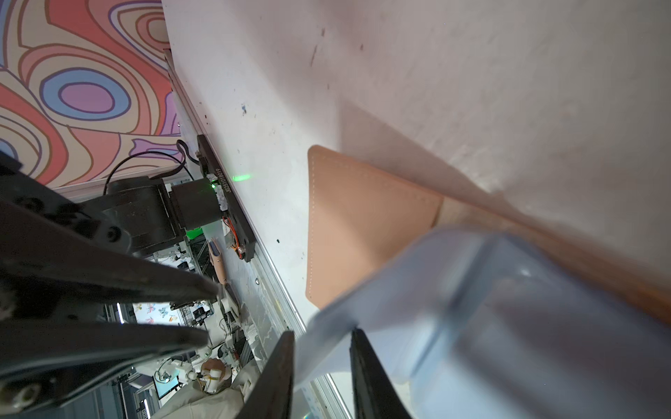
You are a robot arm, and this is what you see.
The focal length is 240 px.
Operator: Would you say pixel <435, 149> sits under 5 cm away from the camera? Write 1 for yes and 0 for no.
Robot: 0
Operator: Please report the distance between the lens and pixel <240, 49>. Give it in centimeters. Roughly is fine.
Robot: From the viewpoint of this photo, pixel <240, 49> is 17 cm away.
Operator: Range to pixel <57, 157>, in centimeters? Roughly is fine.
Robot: In this image, the depth of pixel <57, 157> is roughly 48 cm.
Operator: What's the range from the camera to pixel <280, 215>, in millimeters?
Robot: The depth of pixel <280, 215> is 208 mm.
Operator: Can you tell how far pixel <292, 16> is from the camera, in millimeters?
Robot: The z-distance from the camera to pixel <292, 16> is 115 mm.
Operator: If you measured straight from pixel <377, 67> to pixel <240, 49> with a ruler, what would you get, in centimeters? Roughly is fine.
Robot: As the crow flies, pixel <377, 67> to pixel <240, 49> is 13 cm.
